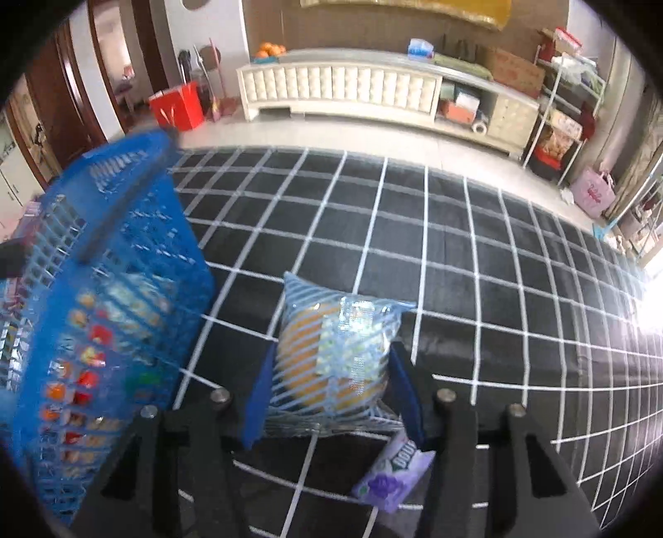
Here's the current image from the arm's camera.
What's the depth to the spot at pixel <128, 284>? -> Roughly 90 mm from the viewpoint.
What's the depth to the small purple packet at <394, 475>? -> Roughly 108 mm from the viewpoint.
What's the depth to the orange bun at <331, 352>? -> Roughly 106 mm from the viewpoint.
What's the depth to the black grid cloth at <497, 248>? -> Roughly 212 mm from the viewpoint.
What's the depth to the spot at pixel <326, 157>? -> Roughly 289 mm from the viewpoint.
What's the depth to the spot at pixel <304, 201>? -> Roughly 245 mm from the viewpoint.
